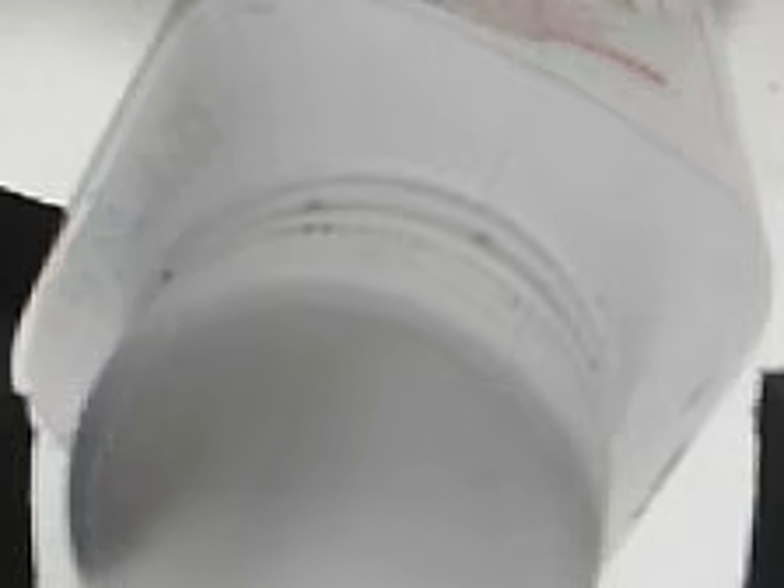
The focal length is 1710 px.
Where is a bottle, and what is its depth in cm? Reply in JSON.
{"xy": [397, 299], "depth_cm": 11.8}
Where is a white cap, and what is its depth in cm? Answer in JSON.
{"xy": [337, 516], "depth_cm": 12.1}
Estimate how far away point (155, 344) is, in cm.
12.2
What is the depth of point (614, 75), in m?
0.15
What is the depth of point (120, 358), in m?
0.12
